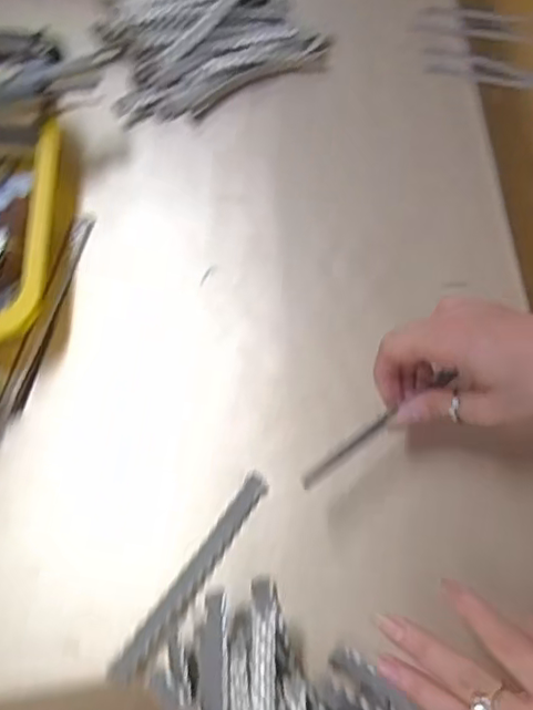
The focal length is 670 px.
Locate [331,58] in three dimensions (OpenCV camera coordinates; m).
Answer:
(0.058, -0.263, 0.584)

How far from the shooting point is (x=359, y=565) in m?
0.40

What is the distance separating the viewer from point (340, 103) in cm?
56.6

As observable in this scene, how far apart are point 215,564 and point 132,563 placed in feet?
0.16

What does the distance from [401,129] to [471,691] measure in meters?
0.42

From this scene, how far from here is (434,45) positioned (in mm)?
578

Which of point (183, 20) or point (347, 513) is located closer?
point (347, 513)

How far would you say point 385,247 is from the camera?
19.53 inches

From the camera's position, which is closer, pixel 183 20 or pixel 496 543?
pixel 496 543

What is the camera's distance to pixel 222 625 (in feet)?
1.20

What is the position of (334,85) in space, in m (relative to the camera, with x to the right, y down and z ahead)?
(0.059, -0.234, 0.573)

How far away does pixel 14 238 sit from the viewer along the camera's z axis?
489 millimetres

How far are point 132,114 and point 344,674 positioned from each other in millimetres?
456

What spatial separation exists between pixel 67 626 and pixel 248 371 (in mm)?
186

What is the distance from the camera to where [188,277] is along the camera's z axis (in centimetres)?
49.4

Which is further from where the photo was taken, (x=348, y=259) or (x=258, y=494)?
(x=348, y=259)

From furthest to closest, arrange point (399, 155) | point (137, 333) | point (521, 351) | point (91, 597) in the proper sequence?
point (399, 155)
point (137, 333)
point (91, 597)
point (521, 351)

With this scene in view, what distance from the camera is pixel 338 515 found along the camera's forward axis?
1.361ft

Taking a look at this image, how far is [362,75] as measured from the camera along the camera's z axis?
57.7 cm

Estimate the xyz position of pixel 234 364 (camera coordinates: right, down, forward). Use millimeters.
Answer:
(-21, 6, 453)

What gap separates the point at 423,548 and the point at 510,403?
0.350 ft

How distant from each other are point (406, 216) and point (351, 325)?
0.11 metres

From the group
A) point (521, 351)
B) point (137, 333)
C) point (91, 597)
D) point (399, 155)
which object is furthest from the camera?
point (399, 155)
